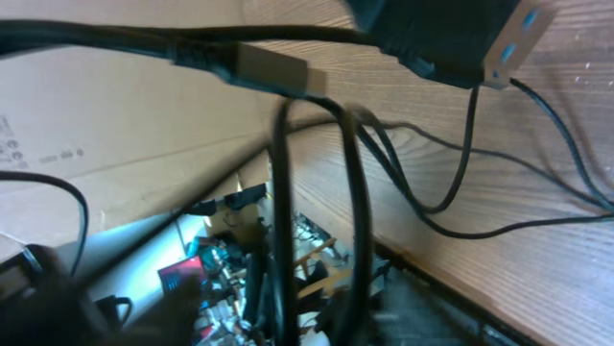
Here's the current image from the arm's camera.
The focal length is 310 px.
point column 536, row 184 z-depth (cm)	28.7
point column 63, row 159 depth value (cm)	68.9
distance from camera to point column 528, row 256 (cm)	31.4
